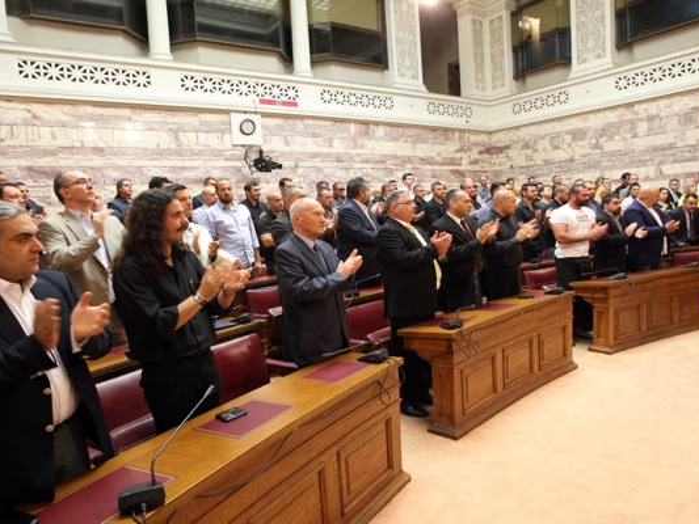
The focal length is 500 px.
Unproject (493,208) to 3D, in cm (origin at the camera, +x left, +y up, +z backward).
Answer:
(-121, 45, -426)

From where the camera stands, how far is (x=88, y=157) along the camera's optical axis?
20.2ft

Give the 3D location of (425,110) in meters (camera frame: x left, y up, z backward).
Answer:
(-1.49, 2.97, -9.88)

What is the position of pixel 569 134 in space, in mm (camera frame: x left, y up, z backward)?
(-4207, 2445, -9703)

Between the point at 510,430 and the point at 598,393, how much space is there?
936mm

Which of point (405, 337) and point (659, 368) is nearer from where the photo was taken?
point (405, 337)

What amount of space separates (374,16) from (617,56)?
4.65 m

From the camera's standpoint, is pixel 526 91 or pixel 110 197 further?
pixel 526 91

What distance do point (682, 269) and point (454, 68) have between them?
10.0m

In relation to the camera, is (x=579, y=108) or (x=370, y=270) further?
(x=579, y=108)

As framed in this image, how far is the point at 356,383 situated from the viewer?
2.08 m

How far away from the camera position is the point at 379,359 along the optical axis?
2367 millimetres

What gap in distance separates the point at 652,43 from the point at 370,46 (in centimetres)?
512

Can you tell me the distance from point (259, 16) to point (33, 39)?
352cm

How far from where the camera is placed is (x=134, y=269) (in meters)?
1.83

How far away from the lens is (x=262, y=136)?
7.72 m

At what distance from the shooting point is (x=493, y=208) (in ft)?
14.0

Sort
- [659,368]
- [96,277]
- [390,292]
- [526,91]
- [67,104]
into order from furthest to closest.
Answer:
[526,91], [67,104], [659,368], [390,292], [96,277]

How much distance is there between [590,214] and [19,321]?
14.9ft

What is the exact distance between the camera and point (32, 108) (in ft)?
18.9

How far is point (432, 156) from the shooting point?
996cm

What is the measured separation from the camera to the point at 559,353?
3.99 m

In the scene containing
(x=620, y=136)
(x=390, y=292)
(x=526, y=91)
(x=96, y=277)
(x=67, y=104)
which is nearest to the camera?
(x=96, y=277)
